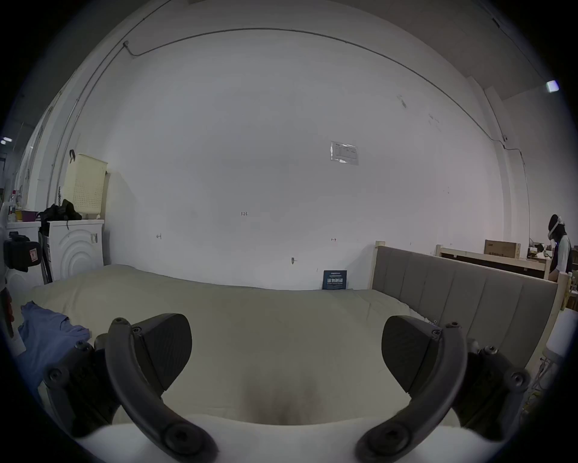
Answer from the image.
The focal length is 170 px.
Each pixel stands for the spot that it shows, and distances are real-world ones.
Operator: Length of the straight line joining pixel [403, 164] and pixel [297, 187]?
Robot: 0.997m.
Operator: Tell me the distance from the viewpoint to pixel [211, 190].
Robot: 1.050m.
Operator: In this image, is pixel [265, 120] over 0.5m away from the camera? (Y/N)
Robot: Y.
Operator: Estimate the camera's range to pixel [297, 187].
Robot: 1.116m.
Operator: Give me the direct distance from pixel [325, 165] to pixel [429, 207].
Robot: 1.122m.
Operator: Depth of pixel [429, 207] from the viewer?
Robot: 1.269m.
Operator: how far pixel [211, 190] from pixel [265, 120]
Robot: 0.632m.
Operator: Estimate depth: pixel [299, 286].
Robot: 1.139m.
